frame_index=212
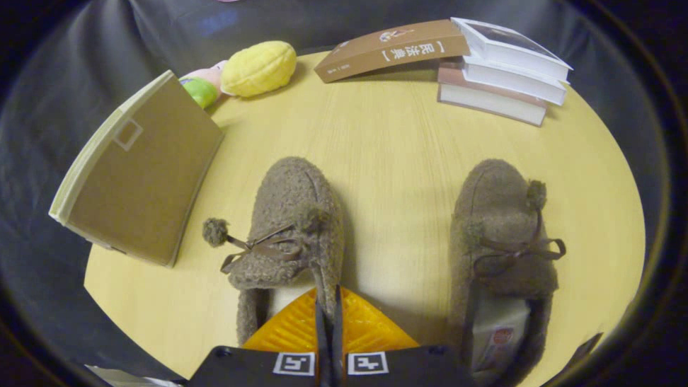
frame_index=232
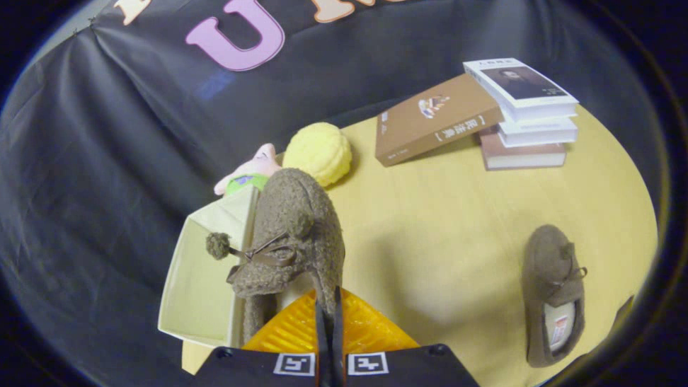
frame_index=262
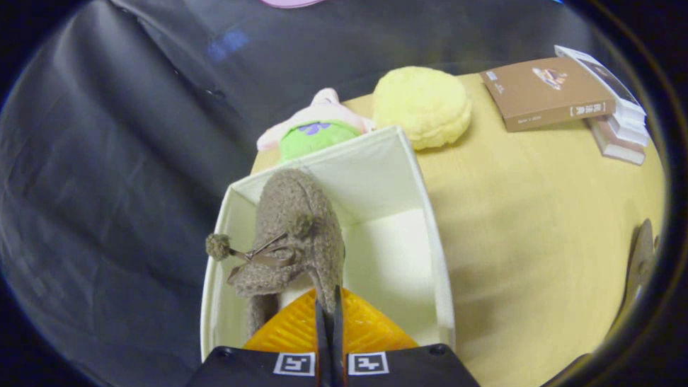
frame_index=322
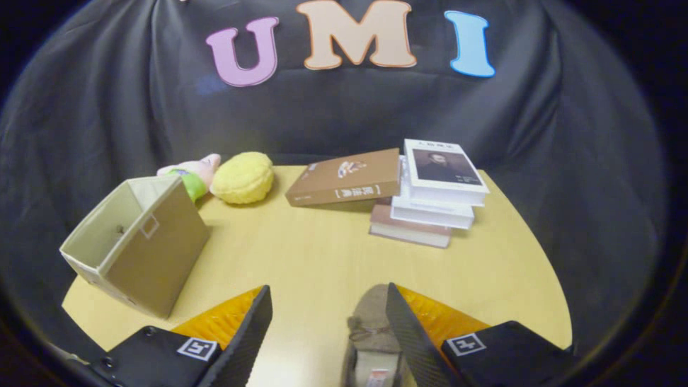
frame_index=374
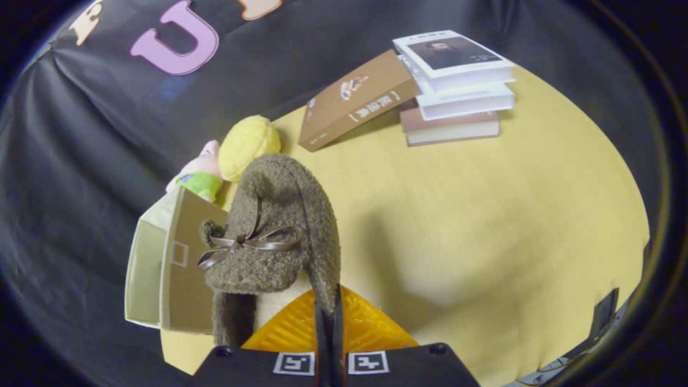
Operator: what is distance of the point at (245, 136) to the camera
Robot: Roughly 18.0 inches.
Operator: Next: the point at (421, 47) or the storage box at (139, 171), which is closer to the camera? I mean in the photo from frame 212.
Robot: The storage box at (139, 171).
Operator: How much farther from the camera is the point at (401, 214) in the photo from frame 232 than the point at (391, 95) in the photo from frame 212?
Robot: 2.9 inches.
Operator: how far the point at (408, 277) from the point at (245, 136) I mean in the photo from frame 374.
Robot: Roughly 17.2 inches.
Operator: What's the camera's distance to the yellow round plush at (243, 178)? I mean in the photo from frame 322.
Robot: Roughly 20.3 inches.
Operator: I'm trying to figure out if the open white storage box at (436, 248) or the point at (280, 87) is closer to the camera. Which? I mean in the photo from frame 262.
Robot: The open white storage box at (436, 248).
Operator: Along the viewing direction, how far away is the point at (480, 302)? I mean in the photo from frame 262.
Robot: Roughly 8.5 inches.
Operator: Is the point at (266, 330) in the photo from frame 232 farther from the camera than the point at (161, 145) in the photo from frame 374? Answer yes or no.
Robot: No.
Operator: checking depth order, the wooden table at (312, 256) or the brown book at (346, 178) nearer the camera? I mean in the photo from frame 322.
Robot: The wooden table.
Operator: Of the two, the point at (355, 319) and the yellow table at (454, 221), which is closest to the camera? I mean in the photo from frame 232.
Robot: The point at (355, 319).
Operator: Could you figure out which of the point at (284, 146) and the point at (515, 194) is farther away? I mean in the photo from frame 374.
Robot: The point at (284, 146).
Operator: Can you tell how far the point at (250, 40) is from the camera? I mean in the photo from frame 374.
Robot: Roughly 19.6 inches.
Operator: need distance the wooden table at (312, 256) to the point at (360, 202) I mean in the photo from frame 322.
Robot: Roughly 7.8 inches.
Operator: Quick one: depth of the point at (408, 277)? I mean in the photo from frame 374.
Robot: Roughly 11.3 inches.
